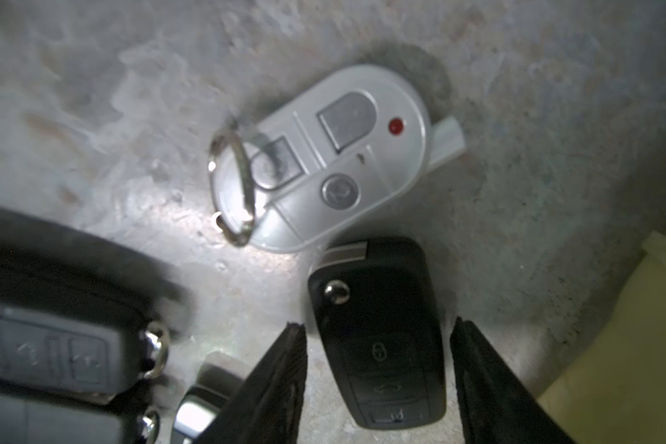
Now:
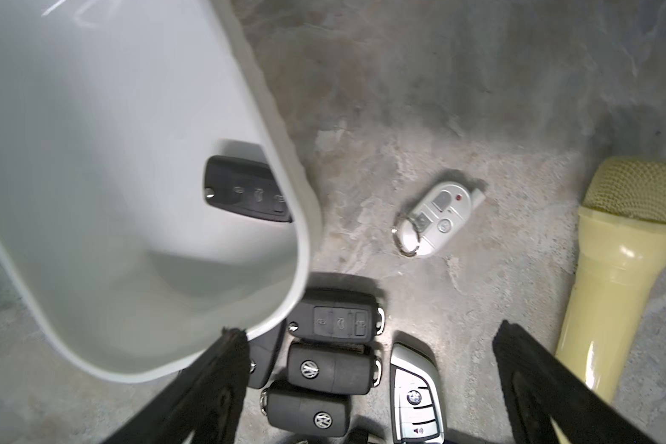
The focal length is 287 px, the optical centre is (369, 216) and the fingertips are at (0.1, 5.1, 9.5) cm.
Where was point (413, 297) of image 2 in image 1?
[247, 314]
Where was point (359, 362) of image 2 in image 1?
[92, 419]
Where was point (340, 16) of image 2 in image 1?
out of view
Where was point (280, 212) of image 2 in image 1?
out of view
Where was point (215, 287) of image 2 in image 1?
out of view
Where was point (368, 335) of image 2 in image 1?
[113, 381]
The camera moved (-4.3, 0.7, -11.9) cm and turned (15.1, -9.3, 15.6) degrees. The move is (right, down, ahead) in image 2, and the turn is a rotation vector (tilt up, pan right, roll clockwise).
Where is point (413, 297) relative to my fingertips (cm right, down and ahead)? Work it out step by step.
In image 1: (247, 314)
Lens distortion: small
With the camera's turn undone = (247, 314) rotated by (-15.1, 9.3, -15.6) degrees = (329, 428)
Disparity in y = 428 - 297 = 131 px
Pixels from centre = 428 - 216 = 212 px
Depth = (focal length · move down - pixels from centre · move ahead) / disparity = (287 · 0.7 - 212 · (-11.9)) / 131 = (200.9 - (-2522.8)) / 131 = 2723.7 / 131 = 20.8 cm
Right of the camera ≈ 3.2 cm
Down from the camera ≈ 5.4 cm
From the fingertips = (right, down, depth) - fingertips = (3.2, 5.4, 20.8) - (0.1, 5.1, 9.5) = (3.1, 0.3, 11.3) cm
Would the fingertips close on that exact spot? no
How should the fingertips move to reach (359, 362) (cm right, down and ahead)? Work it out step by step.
In image 1: (92, 419)
Lens distortion: small
With the camera's turn undone = (92, 419) rotated by (-15.1, 9.3, -15.6) degrees = (188, 599)
Disparity in y = 599 - 362 = 237 px
Pixels from centre = 599 - 216 = 383 px
Depth = (focal length · move down - pixels from centre · move ahead) / disparity = (287 · 0.7 - 383 · (-11.9)) / 237 = (200.9 - (-4557.7)) / 237 = 4758.6 / 237 = 20.1 cm
Right of the camera ≈ -0.8 cm
Down from the camera ≈ 9.5 cm
From the fingertips = (right, down, depth) - fingertips = (-0.8, 9.5, 20.1) - (0.1, 5.1, 9.5) = (-0.9, 4.4, 10.6) cm
Would the fingertips close on that exact spot? no
